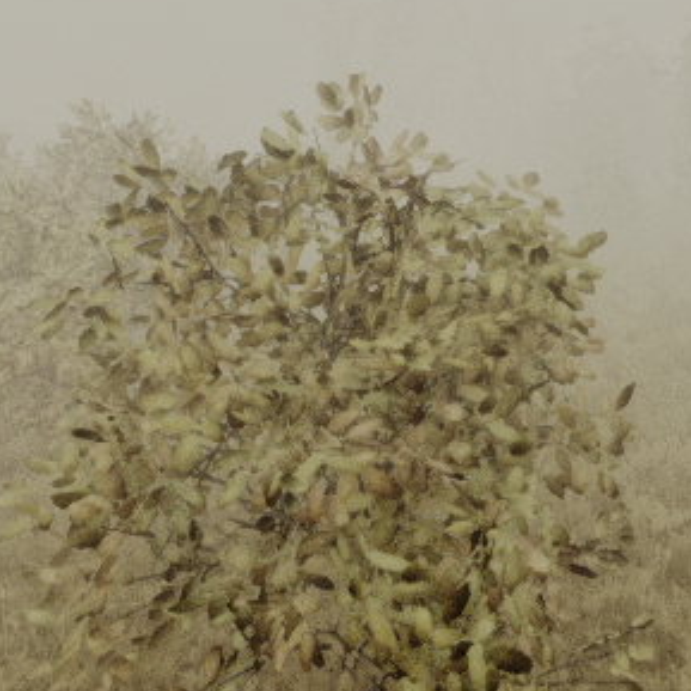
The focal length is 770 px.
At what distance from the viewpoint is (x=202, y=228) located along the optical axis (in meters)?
4.93

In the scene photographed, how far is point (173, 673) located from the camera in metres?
5.52

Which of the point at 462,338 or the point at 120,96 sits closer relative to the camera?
the point at 462,338

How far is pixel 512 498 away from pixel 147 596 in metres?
3.64

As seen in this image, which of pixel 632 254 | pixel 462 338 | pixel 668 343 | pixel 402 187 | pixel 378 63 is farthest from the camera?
pixel 378 63

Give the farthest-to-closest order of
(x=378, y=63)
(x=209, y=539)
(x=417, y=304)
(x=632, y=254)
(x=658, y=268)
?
(x=378, y=63)
(x=632, y=254)
(x=658, y=268)
(x=209, y=539)
(x=417, y=304)

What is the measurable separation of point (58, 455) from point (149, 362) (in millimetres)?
1648

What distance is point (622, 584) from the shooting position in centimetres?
574

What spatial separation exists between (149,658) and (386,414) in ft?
8.46

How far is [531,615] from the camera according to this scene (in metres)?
3.15

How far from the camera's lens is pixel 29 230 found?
28.8 ft

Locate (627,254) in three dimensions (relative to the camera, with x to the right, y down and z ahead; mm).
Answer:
(6821, -2195, 17488)

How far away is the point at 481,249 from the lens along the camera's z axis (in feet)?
12.8

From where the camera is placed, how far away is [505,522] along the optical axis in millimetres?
3265

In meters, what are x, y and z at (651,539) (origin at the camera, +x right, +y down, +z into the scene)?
(2.56, 1.57, 6.36)

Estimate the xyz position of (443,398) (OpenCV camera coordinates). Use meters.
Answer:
(0.48, 0.22, 3.62)

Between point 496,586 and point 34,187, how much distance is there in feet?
35.2

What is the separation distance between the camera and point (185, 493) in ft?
14.2

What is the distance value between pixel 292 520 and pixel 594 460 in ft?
5.07

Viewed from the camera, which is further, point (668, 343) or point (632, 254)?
point (632, 254)

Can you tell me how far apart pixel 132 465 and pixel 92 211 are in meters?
6.73

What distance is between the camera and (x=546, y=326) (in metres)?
4.48

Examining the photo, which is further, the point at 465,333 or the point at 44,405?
the point at 44,405
